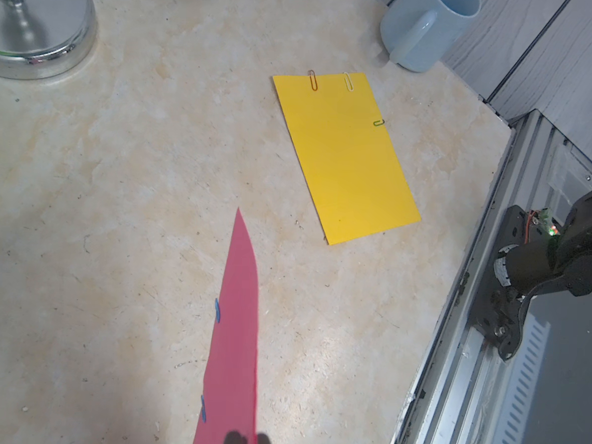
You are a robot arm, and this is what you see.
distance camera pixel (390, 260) Estimated at 42.3 cm.
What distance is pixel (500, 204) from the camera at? Roughly 53.8 cm.
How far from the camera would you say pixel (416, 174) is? I'd estimate 49.1 cm.
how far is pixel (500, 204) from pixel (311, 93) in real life Just about 30.9 cm.
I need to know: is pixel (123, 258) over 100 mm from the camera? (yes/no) yes
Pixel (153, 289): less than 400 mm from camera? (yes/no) yes
